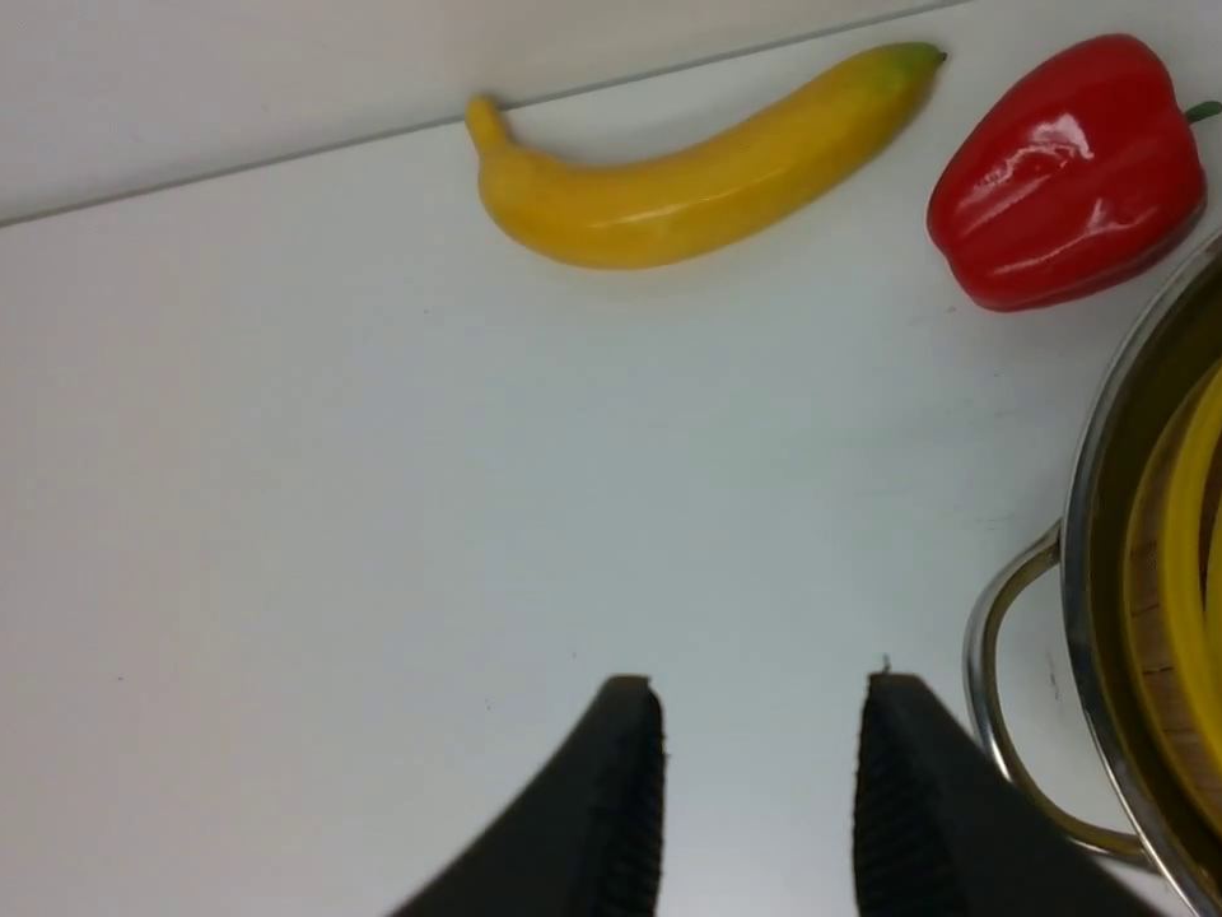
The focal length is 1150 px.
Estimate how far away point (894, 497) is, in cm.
41.5
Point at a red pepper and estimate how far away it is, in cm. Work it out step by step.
Location: (1066, 201)
Opposite edges: (993, 107), (1158, 259)
Span in pixels = √((1158 - 993)² + (259 - 107)²) = 224 px
True span ≈ 7.4 cm
Depth = focal length × true span / span in pixels = 1150 × 7.4 / 224 = 38.0 cm
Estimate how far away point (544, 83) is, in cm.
47.0
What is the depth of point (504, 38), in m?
0.439
